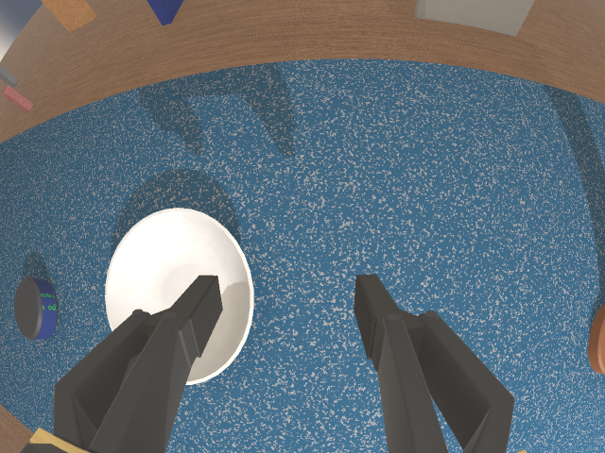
**Distance from the point at <63, 326> to the can at pixel <36, 309>?
A) 3 centimetres
B) 4 centimetres**
B

**Distance of the point at <418, 34> from the lens?
A) 370 centimetres
B) 197 centimetres
C) 105 centimetres**
C

**Estimate depth: the point at <234, 426>.
A) 47 centimetres
B) 22 centimetres**
B

**How far away does the bowl at pixel <171, 267> sit from the point where this was shot?
A) 43 centimetres
B) 26 centimetres
C) 117 centimetres
D) 71 centimetres**
B

**What's the as-the-crow-flies distance from the point at <351, 109> to the bowl at pixel <171, 267>?
A) 25 centimetres
B) 83 centimetres
C) 45 centimetres**
A

**How far does the camera sit from the can at pixel <36, 309>?
A) 24 centimetres
B) 44 centimetres
C) 7 centimetres
D) 13 centimetres**
A

